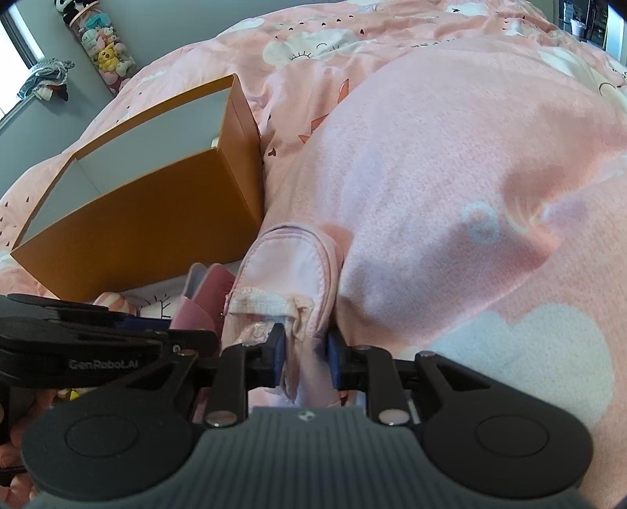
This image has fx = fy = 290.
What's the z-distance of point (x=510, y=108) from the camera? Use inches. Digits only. 3.9
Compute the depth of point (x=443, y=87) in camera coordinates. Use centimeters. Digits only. 12.6
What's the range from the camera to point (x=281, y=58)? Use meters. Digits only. 0.477
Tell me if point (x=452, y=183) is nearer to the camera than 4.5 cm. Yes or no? no
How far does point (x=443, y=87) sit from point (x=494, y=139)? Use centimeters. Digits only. 5.4
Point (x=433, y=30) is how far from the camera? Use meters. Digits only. 0.445
